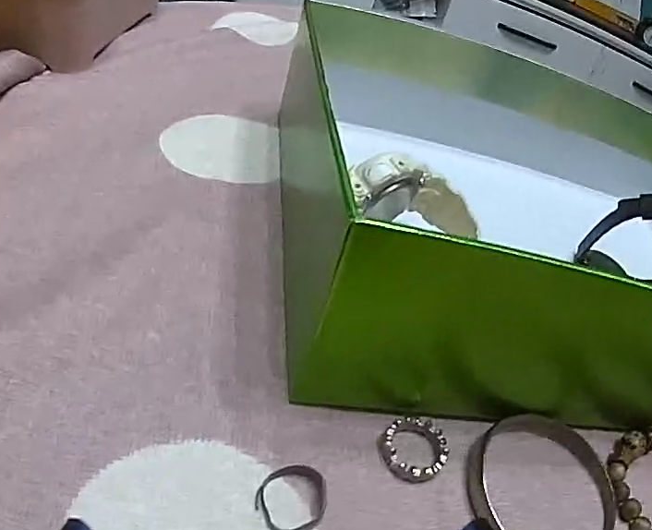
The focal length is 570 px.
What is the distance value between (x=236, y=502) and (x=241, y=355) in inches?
2.09

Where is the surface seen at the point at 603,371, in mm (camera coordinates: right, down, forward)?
(95, 32, 175)

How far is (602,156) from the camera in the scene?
13.85 inches

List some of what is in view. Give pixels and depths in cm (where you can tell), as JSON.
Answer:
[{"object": "green box", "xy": [506, 343], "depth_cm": 16.2}, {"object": "TV cabinet", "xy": [459, 3], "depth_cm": 170.2}, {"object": "beaded ring", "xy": [414, 448]}, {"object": "small dark ring", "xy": [291, 498]}]

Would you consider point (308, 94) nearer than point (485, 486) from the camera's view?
No

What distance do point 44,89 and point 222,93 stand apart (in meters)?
0.11

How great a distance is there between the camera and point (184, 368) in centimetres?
17.5

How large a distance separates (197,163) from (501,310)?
17.0 cm

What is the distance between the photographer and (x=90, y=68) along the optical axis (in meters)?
0.33

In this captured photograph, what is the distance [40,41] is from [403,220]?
248mm

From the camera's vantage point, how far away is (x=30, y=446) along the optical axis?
14.0cm

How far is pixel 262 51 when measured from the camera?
403 millimetres

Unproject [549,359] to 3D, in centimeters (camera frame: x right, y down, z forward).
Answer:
(7.1, 2.7, 16.9)

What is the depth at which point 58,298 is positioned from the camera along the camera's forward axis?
0.601ft

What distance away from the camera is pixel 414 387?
0.569 feet

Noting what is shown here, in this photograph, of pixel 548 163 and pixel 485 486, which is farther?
pixel 548 163

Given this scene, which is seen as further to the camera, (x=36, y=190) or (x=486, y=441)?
(x=36, y=190)

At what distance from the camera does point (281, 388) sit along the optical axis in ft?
0.59
